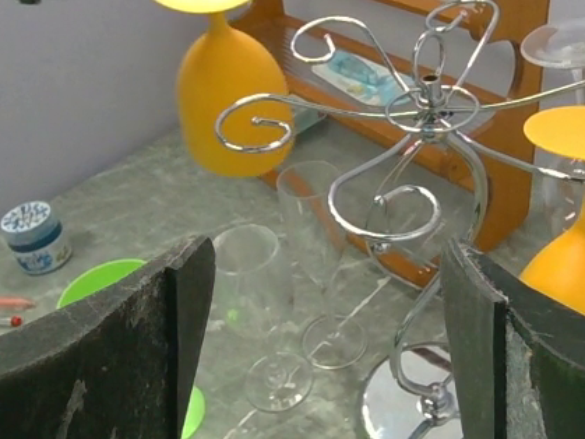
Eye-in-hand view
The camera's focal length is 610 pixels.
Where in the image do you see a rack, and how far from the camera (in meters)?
432,106, 0.347 metres

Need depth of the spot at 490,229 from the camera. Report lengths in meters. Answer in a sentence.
The camera is 0.675 metres from the spot at 490,229.

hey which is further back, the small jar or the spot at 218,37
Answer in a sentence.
The small jar sits farther back.

